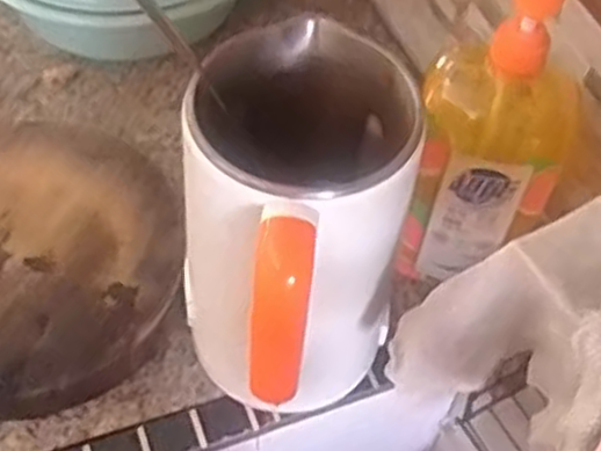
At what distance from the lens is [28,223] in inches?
27.68

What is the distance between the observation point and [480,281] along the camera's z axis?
0.449 m

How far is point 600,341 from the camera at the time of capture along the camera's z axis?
15.44 inches

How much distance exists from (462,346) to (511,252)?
0.084 m

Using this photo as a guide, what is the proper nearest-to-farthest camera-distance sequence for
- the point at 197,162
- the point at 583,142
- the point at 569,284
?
the point at 569,284 → the point at 197,162 → the point at 583,142

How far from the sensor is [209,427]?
0.649 meters

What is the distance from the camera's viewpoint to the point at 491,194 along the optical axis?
0.619 meters

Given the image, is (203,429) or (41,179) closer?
(203,429)

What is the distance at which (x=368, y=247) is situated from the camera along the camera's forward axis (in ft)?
1.666

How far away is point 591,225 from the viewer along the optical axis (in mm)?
431

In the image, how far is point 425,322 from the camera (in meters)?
0.492

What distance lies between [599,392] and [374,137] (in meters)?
0.229

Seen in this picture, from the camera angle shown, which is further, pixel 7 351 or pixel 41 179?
pixel 41 179

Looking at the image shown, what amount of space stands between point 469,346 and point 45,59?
1.877 feet

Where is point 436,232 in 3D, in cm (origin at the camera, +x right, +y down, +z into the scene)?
(10.4, 0.5, 66.2)

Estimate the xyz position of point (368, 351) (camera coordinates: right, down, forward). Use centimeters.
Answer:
(4.9, 9.2, 63.1)

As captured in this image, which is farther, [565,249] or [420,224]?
[420,224]

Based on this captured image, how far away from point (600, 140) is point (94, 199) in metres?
0.402

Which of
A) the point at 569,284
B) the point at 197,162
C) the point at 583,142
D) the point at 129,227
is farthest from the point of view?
the point at 129,227

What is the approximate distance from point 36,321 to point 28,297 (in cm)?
2.4

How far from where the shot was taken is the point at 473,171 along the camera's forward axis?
0.609 metres

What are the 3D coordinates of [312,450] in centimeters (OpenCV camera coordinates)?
(1.0, 18.3, 70.8)

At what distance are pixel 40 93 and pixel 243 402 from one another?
0.388 metres
